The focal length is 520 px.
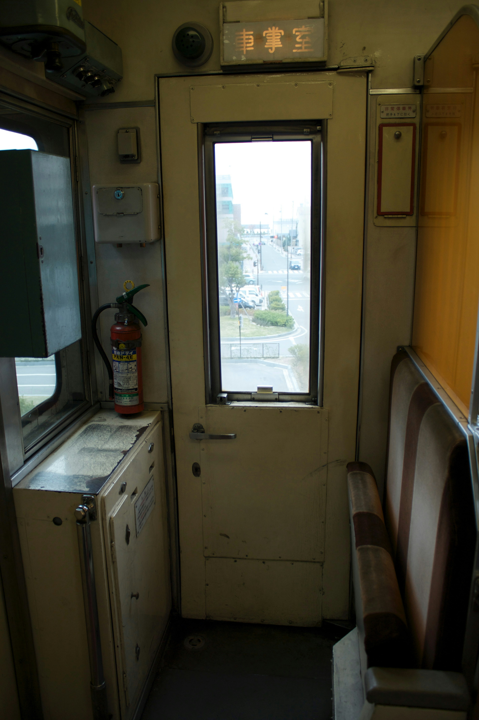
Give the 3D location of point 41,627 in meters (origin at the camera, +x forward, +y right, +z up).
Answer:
(2.12, -0.81, -1.09)

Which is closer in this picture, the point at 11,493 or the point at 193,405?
the point at 11,493

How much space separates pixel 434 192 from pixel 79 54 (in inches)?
59.2

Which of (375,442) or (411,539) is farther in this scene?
(375,442)

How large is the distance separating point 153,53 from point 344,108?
37.5 inches

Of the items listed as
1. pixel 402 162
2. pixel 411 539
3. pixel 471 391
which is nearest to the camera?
pixel 471 391

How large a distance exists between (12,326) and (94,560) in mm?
943

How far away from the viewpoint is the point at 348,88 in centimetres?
242

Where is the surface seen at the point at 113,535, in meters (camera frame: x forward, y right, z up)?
(2.05, -0.50, -0.69)

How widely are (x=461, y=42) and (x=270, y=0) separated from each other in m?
1.02

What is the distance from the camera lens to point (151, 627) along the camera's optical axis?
260cm

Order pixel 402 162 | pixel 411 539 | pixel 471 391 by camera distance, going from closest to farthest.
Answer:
pixel 471 391, pixel 411 539, pixel 402 162

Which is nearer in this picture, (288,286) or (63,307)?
(63,307)

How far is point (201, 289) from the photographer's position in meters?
2.67

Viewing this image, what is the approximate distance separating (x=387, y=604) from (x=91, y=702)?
1.36 metres

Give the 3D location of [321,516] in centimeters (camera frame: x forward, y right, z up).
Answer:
(284, 45, -86)

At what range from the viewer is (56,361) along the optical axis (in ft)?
8.41

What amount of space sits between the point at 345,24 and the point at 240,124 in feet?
2.10

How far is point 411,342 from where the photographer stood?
262cm

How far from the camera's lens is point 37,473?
7.02ft

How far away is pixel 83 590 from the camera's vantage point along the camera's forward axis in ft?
6.68

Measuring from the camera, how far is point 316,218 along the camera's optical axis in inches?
103

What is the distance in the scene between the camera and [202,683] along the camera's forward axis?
2.62m
